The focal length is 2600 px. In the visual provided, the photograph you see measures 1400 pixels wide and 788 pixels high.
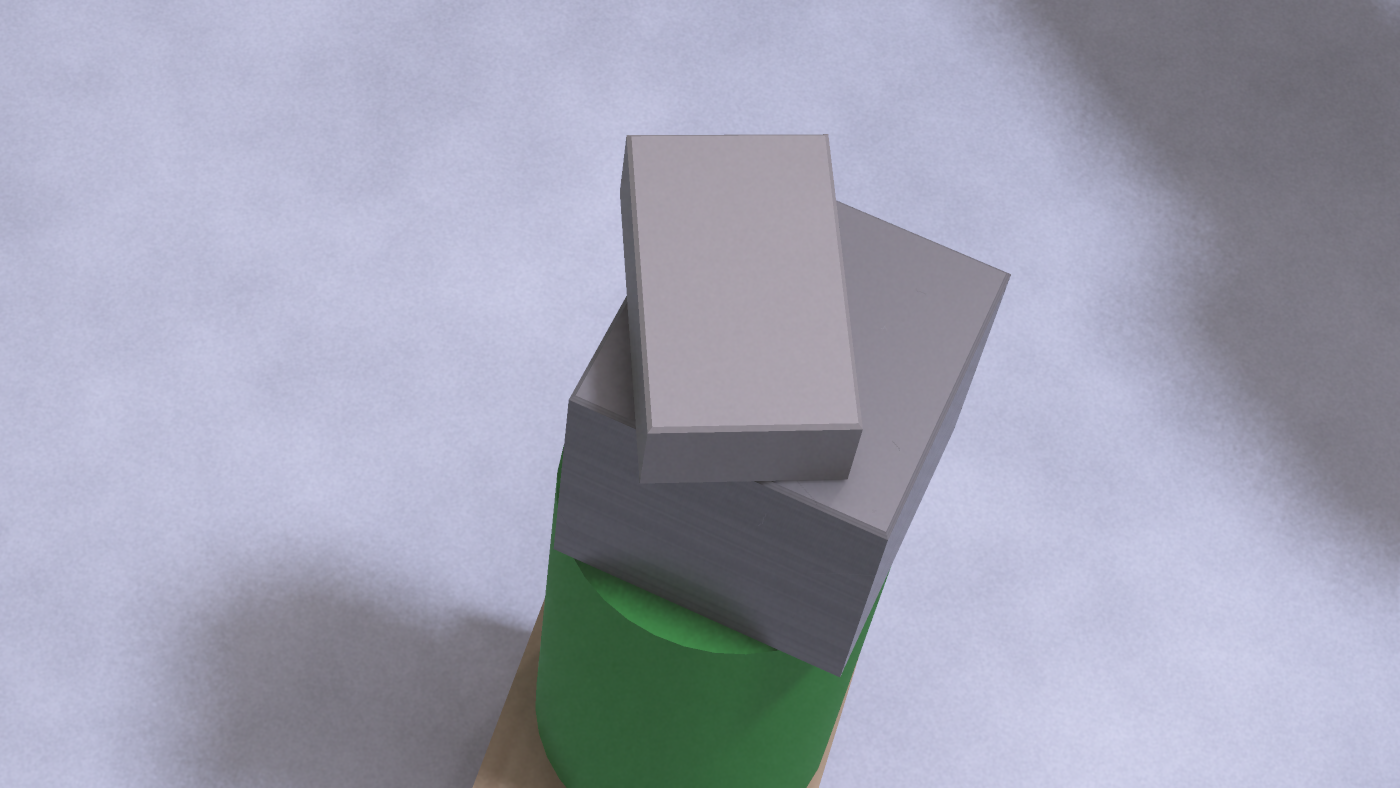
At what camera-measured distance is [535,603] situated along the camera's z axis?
469 millimetres

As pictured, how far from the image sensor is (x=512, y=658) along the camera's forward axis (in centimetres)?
46.3

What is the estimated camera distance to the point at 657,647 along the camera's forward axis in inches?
13.28

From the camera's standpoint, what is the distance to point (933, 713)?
1.528 ft

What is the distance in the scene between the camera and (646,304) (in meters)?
0.296

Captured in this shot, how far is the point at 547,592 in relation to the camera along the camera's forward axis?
0.367m

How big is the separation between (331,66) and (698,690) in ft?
0.721

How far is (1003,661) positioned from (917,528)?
0.099 feet

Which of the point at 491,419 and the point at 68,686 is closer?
the point at 68,686

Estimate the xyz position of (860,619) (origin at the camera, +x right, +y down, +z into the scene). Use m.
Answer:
(0.020, 0.028, 0.319)

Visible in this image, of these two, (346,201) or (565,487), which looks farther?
(346,201)

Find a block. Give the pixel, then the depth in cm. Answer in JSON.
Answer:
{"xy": [737, 309], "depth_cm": 29.7}

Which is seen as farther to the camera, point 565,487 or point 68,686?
point 68,686

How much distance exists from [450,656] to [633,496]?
154mm

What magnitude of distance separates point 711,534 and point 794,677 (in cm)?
3.7

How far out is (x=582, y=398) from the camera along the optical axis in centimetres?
30.4

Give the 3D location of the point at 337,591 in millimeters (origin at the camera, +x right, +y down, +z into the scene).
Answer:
(-65, 35, 467)

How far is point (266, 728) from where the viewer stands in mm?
452
